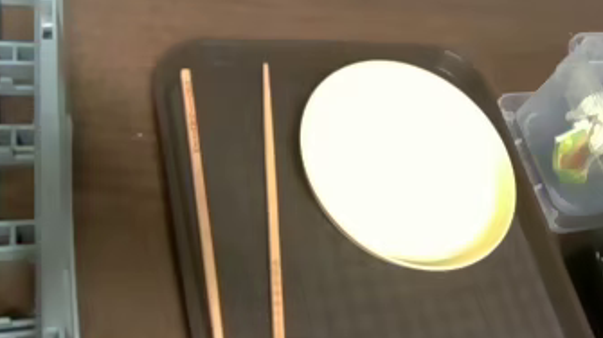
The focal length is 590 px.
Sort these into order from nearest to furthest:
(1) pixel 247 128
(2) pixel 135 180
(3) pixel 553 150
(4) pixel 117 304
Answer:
1. (4) pixel 117 304
2. (2) pixel 135 180
3. (1) pixel 247 128
4. (3) pixel 553 150

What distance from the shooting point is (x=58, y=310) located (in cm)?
25.2

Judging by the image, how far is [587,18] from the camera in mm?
671

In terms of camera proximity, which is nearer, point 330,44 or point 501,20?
point 330,44

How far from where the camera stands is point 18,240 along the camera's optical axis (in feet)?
1.154

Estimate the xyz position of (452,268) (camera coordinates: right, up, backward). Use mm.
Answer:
(116, -77, -444)

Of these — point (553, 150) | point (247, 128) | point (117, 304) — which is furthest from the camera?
point (553, 150)

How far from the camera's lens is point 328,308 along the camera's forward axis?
1.305ft

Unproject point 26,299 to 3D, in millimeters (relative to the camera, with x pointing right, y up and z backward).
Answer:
(-163, -77, -342)

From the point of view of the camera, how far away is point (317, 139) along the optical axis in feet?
1.493

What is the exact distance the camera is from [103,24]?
1.505 feet

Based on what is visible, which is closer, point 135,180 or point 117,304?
point 117,304

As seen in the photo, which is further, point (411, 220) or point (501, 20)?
point (501, 20)

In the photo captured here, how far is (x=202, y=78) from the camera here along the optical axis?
1.502 feet

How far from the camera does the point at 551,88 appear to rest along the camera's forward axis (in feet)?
1.649

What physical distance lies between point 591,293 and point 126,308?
357 millimetres

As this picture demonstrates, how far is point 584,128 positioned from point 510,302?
15.3 centimetres

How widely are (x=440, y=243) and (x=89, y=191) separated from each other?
259mm

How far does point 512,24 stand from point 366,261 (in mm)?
343

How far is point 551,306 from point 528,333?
0.036 meters

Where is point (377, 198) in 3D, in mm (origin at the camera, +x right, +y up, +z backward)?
(58, -23, -451)

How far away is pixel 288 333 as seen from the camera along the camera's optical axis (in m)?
0.380

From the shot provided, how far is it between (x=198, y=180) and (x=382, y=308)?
6.22 inches
